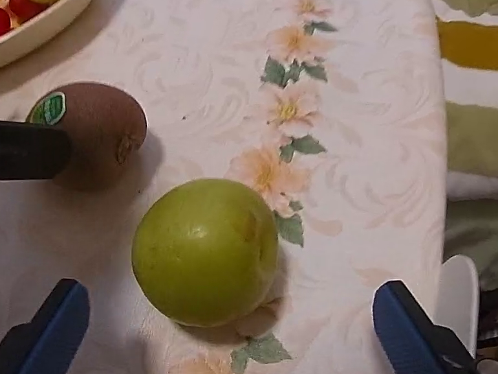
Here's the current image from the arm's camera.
**Estimate the green apple at column 204, row 250's real width, not how big it looks in the image.
A: 17 mm
B: 48 mm
C: 29 mm
D: 10 mm**
B

**Depth of the green apple at column 204, row 250 from the viewer?
A: 116 mm
B: 243 mm**
A

